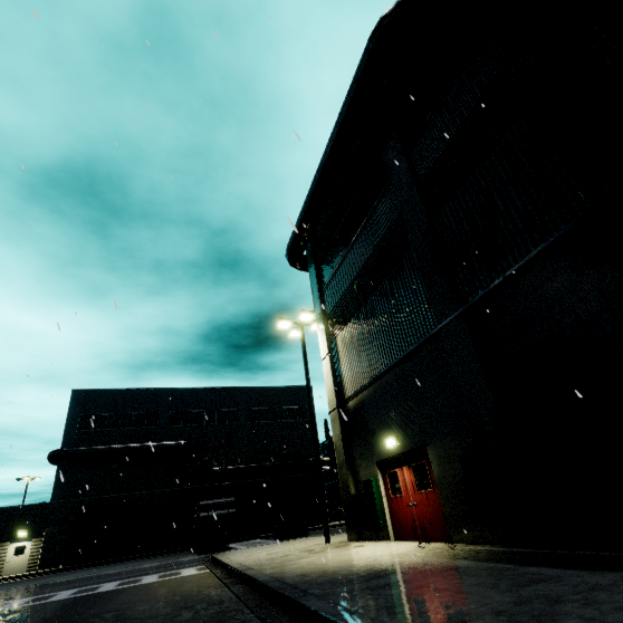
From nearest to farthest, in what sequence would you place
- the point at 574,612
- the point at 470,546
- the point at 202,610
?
1. the point at 574,612
2. the point at 202,610
3. the point at 470,546

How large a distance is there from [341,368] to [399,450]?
4.99 metres

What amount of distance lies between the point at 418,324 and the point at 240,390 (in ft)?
109

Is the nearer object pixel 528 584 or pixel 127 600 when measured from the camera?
pixel 528 584

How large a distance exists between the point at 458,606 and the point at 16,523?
127ft

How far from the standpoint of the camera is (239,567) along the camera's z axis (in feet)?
32.7

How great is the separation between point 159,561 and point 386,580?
23.6 m

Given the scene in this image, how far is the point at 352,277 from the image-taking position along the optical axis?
14815 mm

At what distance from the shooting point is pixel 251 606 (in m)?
6.12

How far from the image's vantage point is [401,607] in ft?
13.1

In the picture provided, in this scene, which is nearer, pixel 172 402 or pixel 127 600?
pixel 127 600

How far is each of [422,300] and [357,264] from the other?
4.61 metres

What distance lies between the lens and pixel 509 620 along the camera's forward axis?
3130mm

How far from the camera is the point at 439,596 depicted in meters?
4.21

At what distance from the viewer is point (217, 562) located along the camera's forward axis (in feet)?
46.8

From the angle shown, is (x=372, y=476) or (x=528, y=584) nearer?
(x=528, y=584)

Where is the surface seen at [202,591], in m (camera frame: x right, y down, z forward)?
(-2.78, 7.21, 8.92)

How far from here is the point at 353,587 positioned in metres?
5.40

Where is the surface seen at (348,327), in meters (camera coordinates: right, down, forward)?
(1.58, 0.75, 14.81)

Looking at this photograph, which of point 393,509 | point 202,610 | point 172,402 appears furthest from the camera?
point 172,402

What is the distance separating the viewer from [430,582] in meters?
5.00

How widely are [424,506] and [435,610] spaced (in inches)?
261

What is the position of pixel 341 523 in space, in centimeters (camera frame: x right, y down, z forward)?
(281, 1990, 3247)
